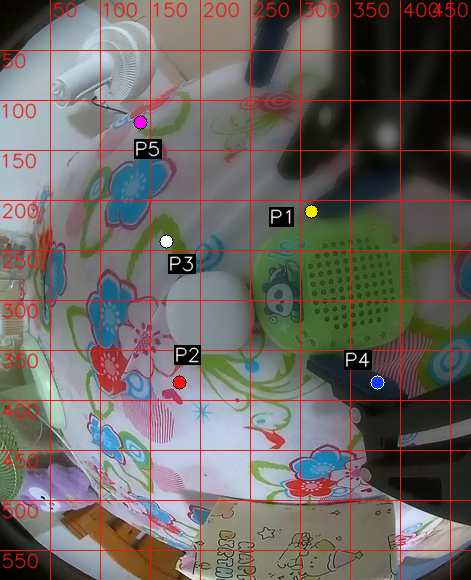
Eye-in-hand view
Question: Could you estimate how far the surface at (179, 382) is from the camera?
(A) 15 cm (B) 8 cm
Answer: A

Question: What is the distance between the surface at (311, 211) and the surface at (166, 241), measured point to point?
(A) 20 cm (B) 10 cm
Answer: B

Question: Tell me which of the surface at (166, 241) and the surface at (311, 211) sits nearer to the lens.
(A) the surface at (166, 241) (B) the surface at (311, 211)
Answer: B

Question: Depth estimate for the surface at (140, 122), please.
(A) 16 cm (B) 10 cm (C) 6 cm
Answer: A

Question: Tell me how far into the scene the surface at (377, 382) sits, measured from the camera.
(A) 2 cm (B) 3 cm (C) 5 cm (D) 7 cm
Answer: D

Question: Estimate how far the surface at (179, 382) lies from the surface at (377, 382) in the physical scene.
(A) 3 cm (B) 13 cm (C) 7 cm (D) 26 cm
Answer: B

